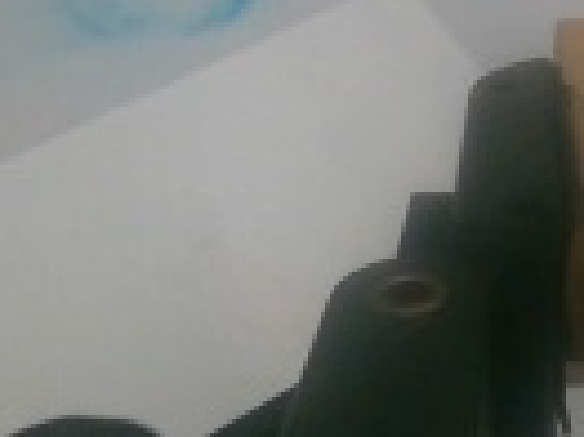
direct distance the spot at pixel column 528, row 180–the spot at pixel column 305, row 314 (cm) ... 13.2
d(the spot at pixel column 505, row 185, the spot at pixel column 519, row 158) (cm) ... 0.5
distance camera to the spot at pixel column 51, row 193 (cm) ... 23.1
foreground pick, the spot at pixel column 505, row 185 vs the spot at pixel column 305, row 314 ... spot at pixel column 505, row 185
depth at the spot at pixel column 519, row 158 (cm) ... 8.5
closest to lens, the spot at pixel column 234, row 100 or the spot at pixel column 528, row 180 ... spot at pixel column 528, row 180
